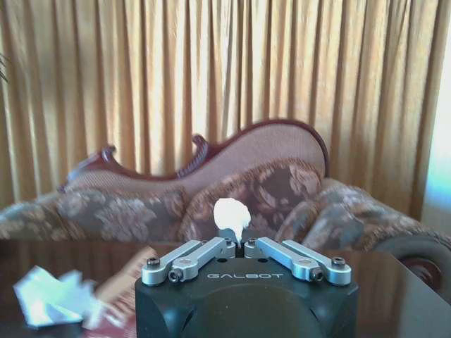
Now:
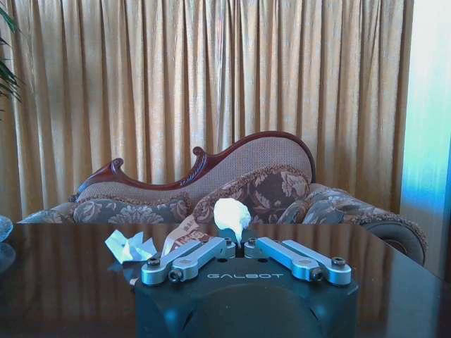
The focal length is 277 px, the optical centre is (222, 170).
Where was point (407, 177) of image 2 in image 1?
[434, 172]
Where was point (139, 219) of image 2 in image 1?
[130, 215]
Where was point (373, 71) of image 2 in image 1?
[400, 51]
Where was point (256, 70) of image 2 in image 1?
[267, 49]
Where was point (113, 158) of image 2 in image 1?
[108, 144]
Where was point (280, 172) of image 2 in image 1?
[288, 166]
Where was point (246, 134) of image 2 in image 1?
[253, 121]
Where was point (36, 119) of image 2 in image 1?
[27, 100]
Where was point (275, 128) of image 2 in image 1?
[285, 115]
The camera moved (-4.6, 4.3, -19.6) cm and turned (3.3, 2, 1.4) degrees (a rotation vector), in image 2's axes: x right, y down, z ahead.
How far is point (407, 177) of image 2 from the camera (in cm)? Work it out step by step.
Match in image 1: (434, 172)
Lens distortion: small
Corrected for the turn = (434, 172) rotated by (-3.3, -2, -1.4) degrees = (420, 183)
Disparity in x = 420 − 407 = 13 px
Pixels from centre = 420 − 222 = 198 px
Depth = (focal length × move right − pixels from centre × move ahead) / disparity = (277 × (-4.6) − 198 × (-19.6)) / 13 = (-1274.2 − (-3880.8)) / 13 = 2606.6 / 13 = 200.5 cm
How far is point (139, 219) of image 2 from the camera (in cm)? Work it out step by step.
Match in image 1: (130, 215)
Lens distortion: small
Corrected for the turn = (130, 215) rotated by (-3.3, -2, -1.4) degrees = (119, 235)
Disparity in x = 119 − 139 = -20 px
Pixels from centre = 119 − 222 = -103 px
Depth = (focal length × move right − pixels from centre × move ahead) / disparity = (277 × (-4.6) − (-103) × (-19.6)) / (-20) = (-1274.2 − 2018.8) / (-20) = -3293 / (-20) = 164.7 cm
